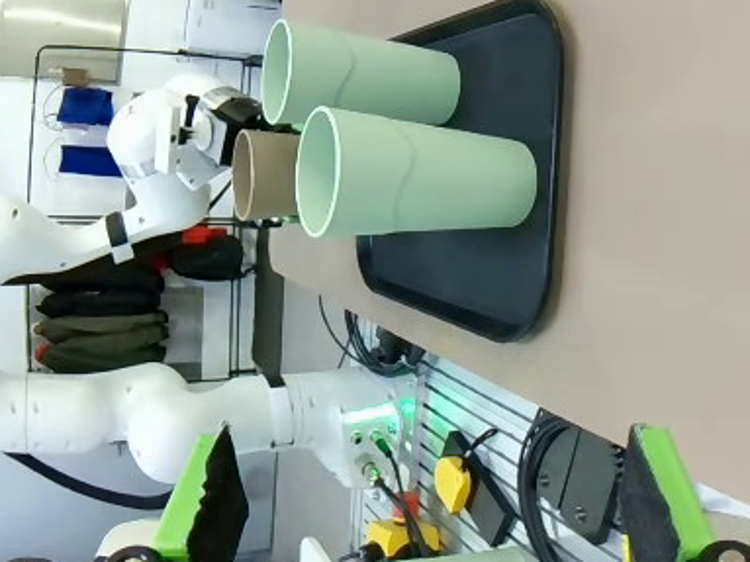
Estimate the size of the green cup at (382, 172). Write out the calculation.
True span ≈ 17.3 cm
Edge pixels: (296, 172), (535, 172)
Apparent span = 535 - 296 = 239 px
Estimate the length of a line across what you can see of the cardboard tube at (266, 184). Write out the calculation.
True span ≈ 7.7 cm
Edge pixels: (266, 134), (266, 216)
Apparent span = 216 - 134 = 82 px
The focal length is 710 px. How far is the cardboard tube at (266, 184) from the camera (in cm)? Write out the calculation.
Distance = focal length × true span / apparent span = 710 × 7.7 / 82 = 66.7 cm
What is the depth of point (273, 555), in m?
4.337
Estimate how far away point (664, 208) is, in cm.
40.1
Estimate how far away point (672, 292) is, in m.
0.394
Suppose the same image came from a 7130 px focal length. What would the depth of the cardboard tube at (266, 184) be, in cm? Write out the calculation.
Distance = focal length × true span / apparent span = 7130 × 7.7 / 82 = 669.5 cm
